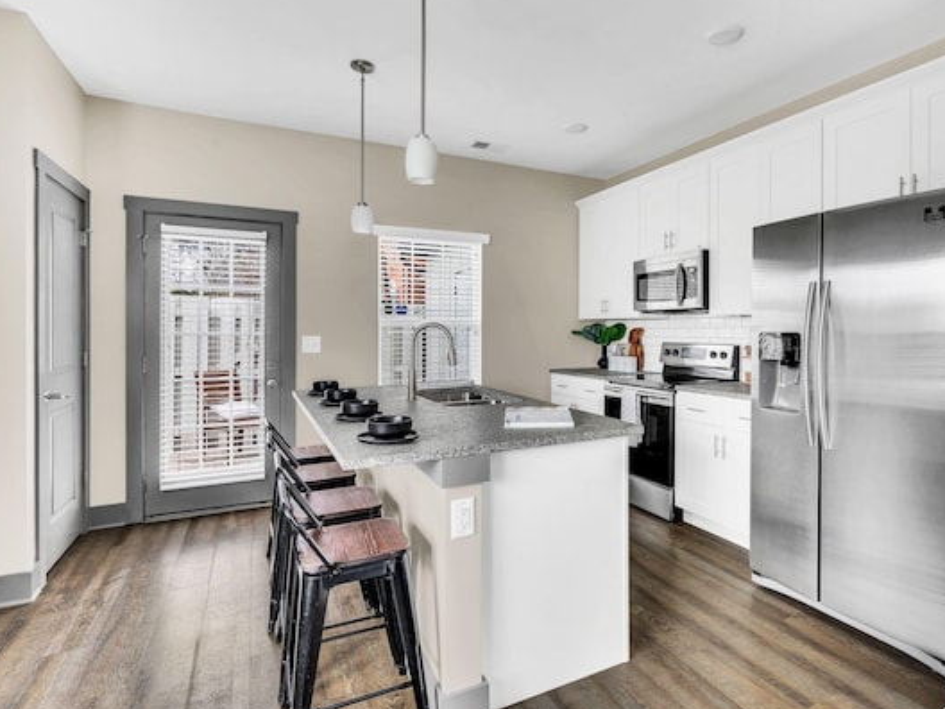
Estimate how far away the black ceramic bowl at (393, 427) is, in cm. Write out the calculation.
Opposite edges: (366, 430), (414, 430)
True span ≈ 15.8 cm
Span in pixels = 414 − 366 = 48 px
Focal length ≈ 580 px
Depth = focal length × true span ÷ span in pixels = 580 × 15.8 ÷ 48 = 190.9 cm
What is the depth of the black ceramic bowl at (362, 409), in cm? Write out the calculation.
Opposite edges: (340, 407), (379, 408)
True span ≈ 16.5 cm
Span in pixels = √((379 − 340)² + (408 − 407)²) = 39 px
Depth = focal length × true span ÷ span in pixels = 580 × 16.5 ÷ 39 = 245.4 cm
